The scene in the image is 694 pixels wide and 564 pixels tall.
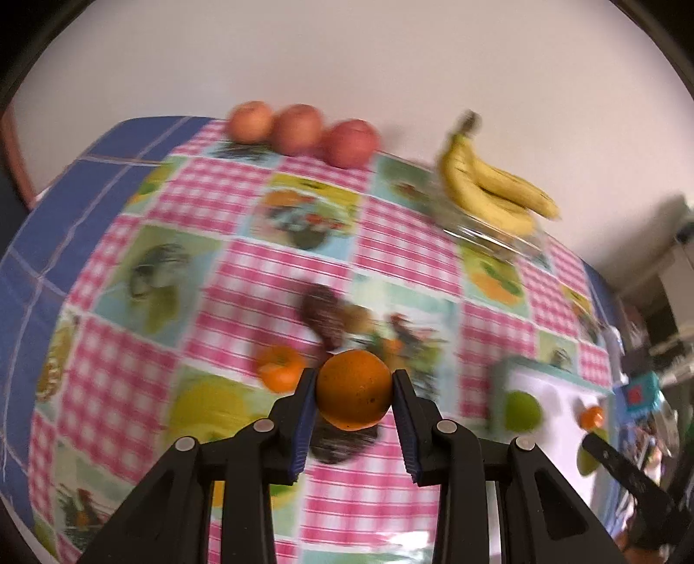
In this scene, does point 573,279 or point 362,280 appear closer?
point 362,280

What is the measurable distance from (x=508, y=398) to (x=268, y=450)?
232 mm

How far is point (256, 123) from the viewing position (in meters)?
0.289

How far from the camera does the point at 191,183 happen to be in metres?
0.258

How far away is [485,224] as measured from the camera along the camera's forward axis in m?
0.275

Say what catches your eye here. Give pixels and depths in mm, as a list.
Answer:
- round orange fruit (354, 389): 101 mm
- checked pink tablecloth (404, 243): 289 mm
- dark brown fruits (323, 310): 204 mm

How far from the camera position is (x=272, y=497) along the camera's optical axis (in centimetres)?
15.4

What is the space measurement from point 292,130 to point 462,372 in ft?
1.155

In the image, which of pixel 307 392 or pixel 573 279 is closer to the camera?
pixel 307 392

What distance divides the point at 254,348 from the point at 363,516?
0.537 ft

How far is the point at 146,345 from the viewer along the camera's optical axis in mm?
176

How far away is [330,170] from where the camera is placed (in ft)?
1.084

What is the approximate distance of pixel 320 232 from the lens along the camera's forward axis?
0.876ft

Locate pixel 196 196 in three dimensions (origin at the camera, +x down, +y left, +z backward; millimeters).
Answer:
(-125, 179, -252)

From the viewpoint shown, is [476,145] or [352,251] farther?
[476,145]

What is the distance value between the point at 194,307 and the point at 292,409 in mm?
171

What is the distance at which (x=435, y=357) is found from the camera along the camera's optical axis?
0.790 ft

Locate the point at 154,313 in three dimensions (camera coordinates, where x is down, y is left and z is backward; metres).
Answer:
(0.008, 0.175, -0.189)
